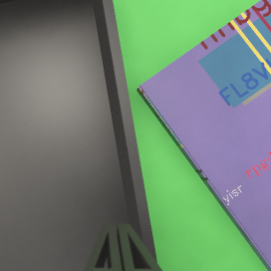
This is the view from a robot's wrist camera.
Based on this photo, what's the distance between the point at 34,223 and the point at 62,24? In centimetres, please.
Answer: Roughly 12.0cm.
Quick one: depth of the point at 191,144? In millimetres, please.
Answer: Roughly 181mm.
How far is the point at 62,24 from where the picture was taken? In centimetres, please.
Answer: Roughly 18.5cm.
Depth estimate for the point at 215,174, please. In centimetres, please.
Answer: Roughly 18.1cm.
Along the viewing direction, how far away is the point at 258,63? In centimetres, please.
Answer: Roughly 18.8cm.
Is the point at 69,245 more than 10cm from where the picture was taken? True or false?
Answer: True.
